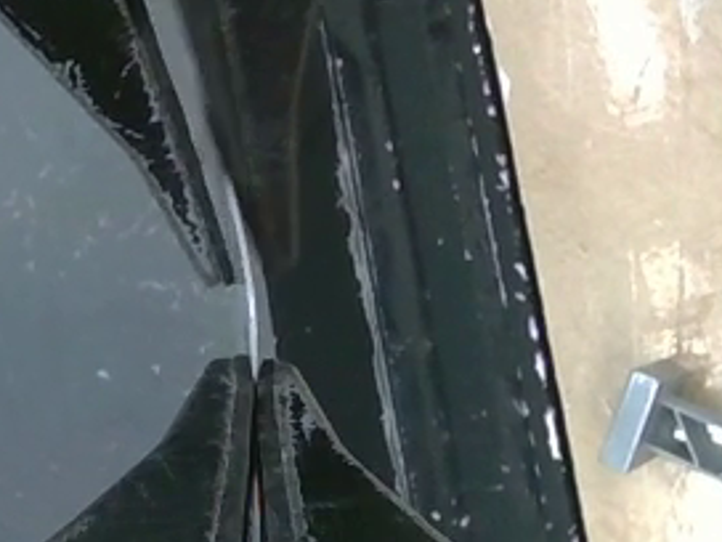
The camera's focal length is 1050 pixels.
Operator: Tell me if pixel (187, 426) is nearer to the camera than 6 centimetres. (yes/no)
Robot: no
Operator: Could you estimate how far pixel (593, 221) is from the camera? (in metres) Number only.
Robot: 0.362
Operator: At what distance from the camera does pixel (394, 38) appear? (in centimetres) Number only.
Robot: 39.6
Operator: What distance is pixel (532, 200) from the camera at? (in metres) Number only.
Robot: 0.374
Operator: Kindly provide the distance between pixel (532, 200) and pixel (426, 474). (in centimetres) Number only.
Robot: 10.9
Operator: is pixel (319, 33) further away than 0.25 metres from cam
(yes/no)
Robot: yes
